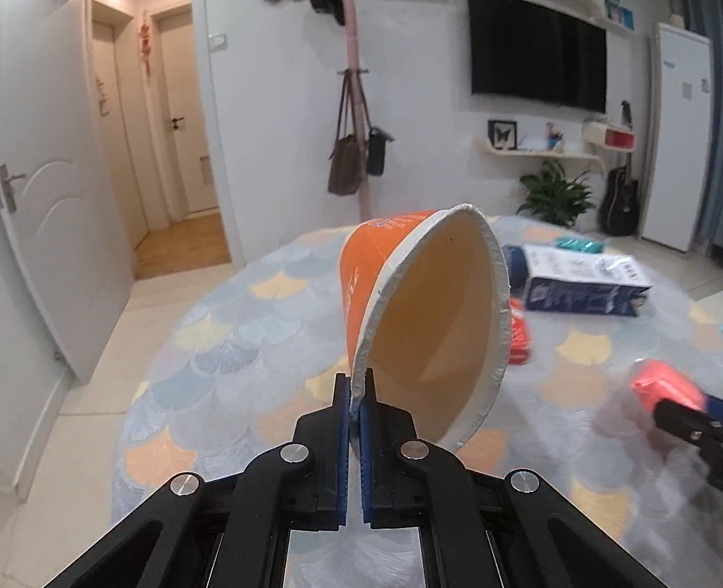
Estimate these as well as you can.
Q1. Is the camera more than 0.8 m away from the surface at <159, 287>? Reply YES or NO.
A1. YES

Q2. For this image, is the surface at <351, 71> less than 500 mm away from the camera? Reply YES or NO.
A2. NO

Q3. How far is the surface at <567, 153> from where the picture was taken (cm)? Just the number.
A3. 174.9

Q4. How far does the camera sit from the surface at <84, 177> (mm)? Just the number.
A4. 1358

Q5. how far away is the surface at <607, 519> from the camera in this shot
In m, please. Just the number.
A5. 0.131

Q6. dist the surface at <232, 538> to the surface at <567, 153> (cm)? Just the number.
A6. 230.9

